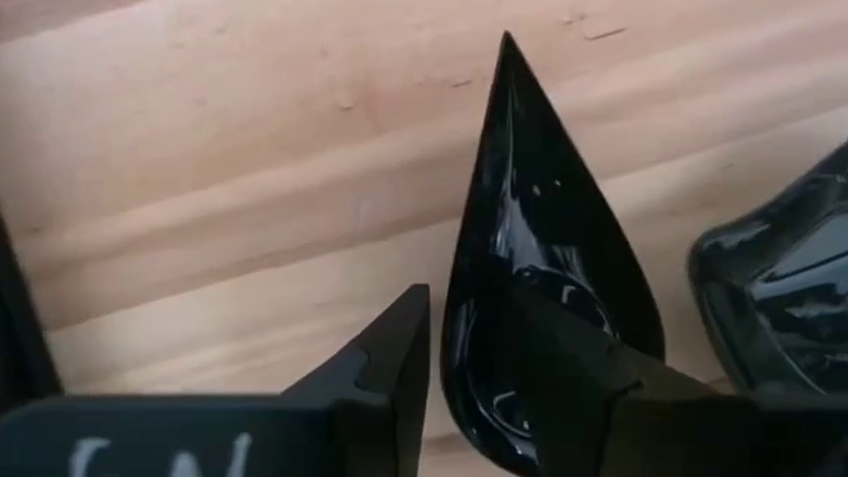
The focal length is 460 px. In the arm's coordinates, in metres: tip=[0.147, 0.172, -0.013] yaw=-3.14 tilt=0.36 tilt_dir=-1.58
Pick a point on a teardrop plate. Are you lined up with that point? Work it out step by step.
Teardrop plate: pixel (540, 265)
Spot straight below the gripper: (472, 308)
Offset right in the picture ≈ 0.012 m
Offset up in the picture ≈ 0.011 m
Picture right, in the arm's axes = (cos(yaw), sin(yaw)) = (cos(-3.14), sin(-3.14)) = (-1.000, -0.002)
Picture up, in the arm's axes = (-sin(yaw), cos(yaw)) = (0.002, -1.000)
Move = offset right · picture right + offset up · picture up = 0.012 · (-1.000, -0.002) + 0.011 · (0.002, -1.000) = (-0.012, -0.011) m
New position = tip + move = (0.147, 0.172) + (-0.012, -0.011) = (0.135, 0.161) m
Distance to move = √((-0.012)² + (-0.011)²) = 0.016 m
Lined up (within 0.02 m)? 0.016 < 0.02, so yes
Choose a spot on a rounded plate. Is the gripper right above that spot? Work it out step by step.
Rounded plate: pixel (799, 288)
Spot straight below the gripper: (472, 308)
Offset right in the picture ≈ 0.060 m
Offset up in the picture ≈ 0.008 m
Picture right, in the arm's axes = (cos(yaw), sin(yaw)) = (cos(-3.14), sin(-3.14)) = (-1.000, -0.002)
Picture up, in the arm's axes = (-sin(yaw), cos(yaw)) = (0.002, -1.000)
Move = offset right · picture right + offset up · picture up = 0.060 · (-1.000, -0.002) + 0.008 · (0.002, -1.000) = (-0.060, -0.008) m
New position = tip + move = (0.147, 0.172) + (-0.060, -0.008) = (0.087, 0.164) m
Distance to move = √((-0.060)² + (-0.008)²) = 0.061 m
Lined up (within 0.02 m)? 0.061 ≥ 0.02, so no
